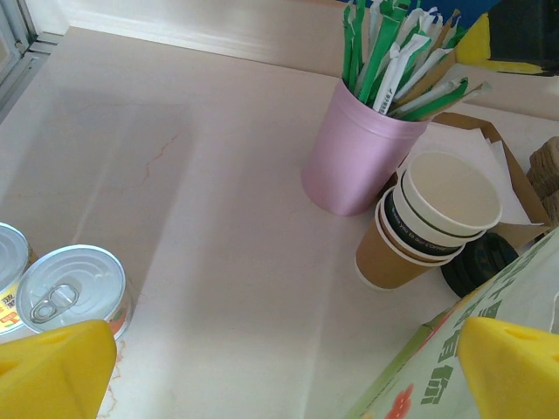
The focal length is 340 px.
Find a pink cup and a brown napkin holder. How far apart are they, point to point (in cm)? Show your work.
Pink cup: at (358, 157), depth ≈ 37.0 cm
Brown napkin holder: at (514, 175), depth ≈ 50.8 cm
Difference across the image ≈ 26.6 cm
Depth difference = 50.8 − 37.0 = 13.8 cm
Total distance = √(difference across the image² + depth difference²) = √(26.6² + 13.8²) = 30.0 cm
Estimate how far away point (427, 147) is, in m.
0.525
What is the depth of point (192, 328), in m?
0.326
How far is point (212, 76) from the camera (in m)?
0.563
